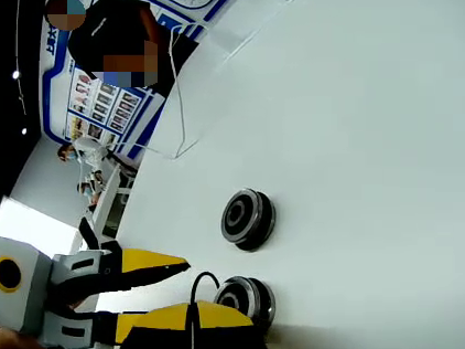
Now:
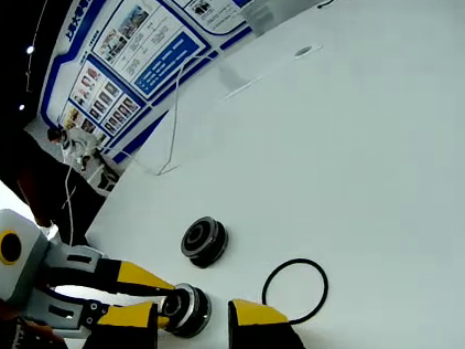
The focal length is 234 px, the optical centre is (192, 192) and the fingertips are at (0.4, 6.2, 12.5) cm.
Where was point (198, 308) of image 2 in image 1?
[260, 306]
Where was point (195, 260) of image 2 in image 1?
[243, 244]
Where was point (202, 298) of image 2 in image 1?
[261, 292]
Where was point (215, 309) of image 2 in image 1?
[278, 300]
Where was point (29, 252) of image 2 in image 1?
[31, 274]
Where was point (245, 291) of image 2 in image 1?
[312, 271]
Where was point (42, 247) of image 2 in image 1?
[46, 265]
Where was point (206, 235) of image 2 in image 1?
[250, 212]
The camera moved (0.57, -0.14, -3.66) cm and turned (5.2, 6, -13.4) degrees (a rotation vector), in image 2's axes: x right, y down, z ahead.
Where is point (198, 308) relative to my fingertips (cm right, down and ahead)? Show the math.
Same point in image 1: (260, 306)
Lens distortion: large, but it mostly cancels out here
With the camera's turn undone = (260, 306) rotated by (-5.2, -6, 13.4) degrees = (206, 341)
Parallax in y = 341 - 308 = 33 px
Pixels from centre = 341 - 192 = 149 px
Depth = (focal length * move down - pixels from centre * move ahead) / parallax = (234 * (-0.14) - 149 * (-3.66)) / 33 = (-32.76 - (-545.34)) / 33 = 512.58 / 33 = 15.5 cm
Right of the camera: about 0.4 cm
Down from the camera: about 8.4 cm
From the fingertips = (right, down, depth) - fingertips = (0.4, 8.4, 15.5) - (0.4, 6.2, 12.5) = (0.0, 2.2, 3.0) cm
If I closed now, would that point be between the fingertips? no
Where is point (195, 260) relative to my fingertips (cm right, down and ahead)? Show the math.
Same point in image 1: (243, 244)
Lens distortion: small
With the camera's turn undone = (243, 244) rotated by (-5.2, -6, 13.4) degrees = (203, 273)
Parallax in y = 273 - 260 = 13 px
Pixels from centre = 273 - 192 = 81 px
Depth = (focal length * move down - pixels from centre * move ahead) / parallax = (234 * (-0.14) - 81 * (-3.66)) / 13 = (-32.76 - (-296.46)) / 13 = 263.7 / 13 = 20.3 cm
Right of the camera = (x - centre x) * depth / focal length = (195 - 192) * 20.3 / 234 = 0.3 cm
Down from the camera = (y - centre y) * depth / focal length = (260 - 192) * 20.3 / 234 = 5.9 cm
From the fingertips = (right, down, depth) - fingertips = (0.3, 5.9, 20.3) - (0.4, 6.2, 12.5) = (-0.1, -0.3, 7.8) cm
If I closed now, would that point be between the fingertips? no
